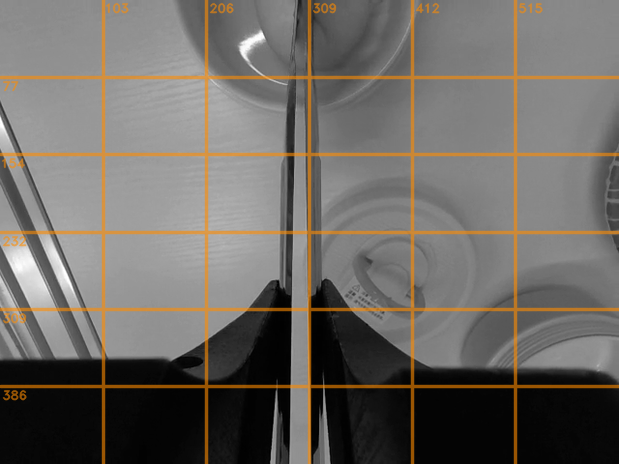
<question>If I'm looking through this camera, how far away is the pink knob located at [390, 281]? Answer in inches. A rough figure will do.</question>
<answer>approximately 10 inches</answer>
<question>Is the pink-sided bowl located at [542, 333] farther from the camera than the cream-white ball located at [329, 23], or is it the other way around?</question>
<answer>the pink-sided bowl</answer>
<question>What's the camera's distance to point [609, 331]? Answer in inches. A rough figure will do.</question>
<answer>approximately 9 inches</answer>
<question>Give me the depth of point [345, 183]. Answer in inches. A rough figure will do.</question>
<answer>approximately 10 inches</answer>
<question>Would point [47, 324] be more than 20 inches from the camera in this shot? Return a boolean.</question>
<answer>false</answer>
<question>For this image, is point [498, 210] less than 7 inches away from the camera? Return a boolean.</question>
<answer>false</answer>
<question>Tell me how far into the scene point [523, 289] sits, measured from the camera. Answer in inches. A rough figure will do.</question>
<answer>approximately 11 inches</answer>
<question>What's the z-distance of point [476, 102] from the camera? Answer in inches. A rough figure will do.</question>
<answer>approximately 9 inches</answer>
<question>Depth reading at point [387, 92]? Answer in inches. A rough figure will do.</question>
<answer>approximately 9 inches</answer>
